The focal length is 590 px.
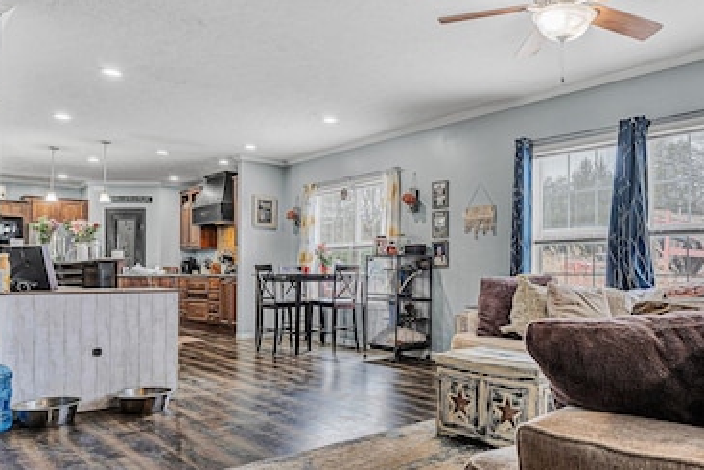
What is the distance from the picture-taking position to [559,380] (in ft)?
4.05

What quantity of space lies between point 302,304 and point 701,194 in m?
4.12

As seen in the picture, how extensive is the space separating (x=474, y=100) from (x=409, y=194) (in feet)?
4.36

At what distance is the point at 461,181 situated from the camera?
237 inches

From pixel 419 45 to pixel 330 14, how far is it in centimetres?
76

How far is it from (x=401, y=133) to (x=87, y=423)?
441 cm

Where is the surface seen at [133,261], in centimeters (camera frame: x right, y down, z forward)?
(-391, 52, 1118)

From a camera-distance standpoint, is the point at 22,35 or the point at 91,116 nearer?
the point at 22,35

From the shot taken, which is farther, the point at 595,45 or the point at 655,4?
the point at 595,45

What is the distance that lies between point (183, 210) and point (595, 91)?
7.91 m

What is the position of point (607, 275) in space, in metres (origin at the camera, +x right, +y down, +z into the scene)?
(2.04, 0.32, 4.46)

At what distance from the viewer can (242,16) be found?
12.9ft

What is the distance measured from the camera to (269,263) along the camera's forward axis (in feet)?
27.7

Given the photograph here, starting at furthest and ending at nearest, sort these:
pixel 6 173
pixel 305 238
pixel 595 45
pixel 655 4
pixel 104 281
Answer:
pixel 6 173 > pixel 305 238 > pixel 104 281 > pixel 595 45 > pixel 655 4

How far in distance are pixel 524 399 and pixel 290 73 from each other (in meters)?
3.35

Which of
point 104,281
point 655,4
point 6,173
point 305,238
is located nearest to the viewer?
point 655,4

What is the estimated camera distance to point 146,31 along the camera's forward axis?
4.25m

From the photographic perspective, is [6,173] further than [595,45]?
Yes

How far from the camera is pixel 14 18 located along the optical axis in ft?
13.4

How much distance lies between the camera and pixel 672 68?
14.2 feet

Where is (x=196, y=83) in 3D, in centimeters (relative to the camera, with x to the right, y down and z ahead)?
(-130, -129, 535)

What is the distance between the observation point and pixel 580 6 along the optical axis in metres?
2.87

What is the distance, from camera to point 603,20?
3.09 meters
